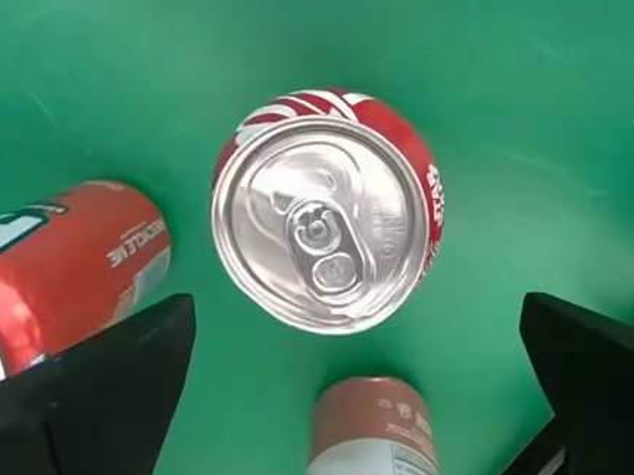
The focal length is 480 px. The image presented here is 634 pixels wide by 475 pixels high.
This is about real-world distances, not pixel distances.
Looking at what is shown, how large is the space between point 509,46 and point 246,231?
15.8 cm

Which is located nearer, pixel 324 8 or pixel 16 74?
pixel 324 8

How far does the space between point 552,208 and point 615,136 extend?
4.1 centimetres

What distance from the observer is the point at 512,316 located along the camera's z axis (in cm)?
24.9

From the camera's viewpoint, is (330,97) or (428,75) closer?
(330,97)

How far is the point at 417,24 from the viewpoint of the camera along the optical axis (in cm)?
20.8

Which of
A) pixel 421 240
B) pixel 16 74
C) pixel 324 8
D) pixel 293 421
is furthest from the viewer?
pixel 293 421

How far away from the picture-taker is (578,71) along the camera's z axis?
0.207 metres

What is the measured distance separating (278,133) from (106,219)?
0.122 m

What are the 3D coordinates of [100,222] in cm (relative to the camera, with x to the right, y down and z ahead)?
(-8.9, -0.6, 19.8)

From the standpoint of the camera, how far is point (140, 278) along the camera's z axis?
215mm

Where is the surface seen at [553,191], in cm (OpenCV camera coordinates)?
(11.3, -2.2, 22.5)

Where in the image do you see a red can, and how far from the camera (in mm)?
(327, 209), 113 mm

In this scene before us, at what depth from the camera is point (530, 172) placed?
8.78 inches

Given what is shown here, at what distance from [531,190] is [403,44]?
91mm

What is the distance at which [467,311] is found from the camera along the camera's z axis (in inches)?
9.87

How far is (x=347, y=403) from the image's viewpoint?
9.63 inches

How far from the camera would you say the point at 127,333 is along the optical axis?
0.083 meters
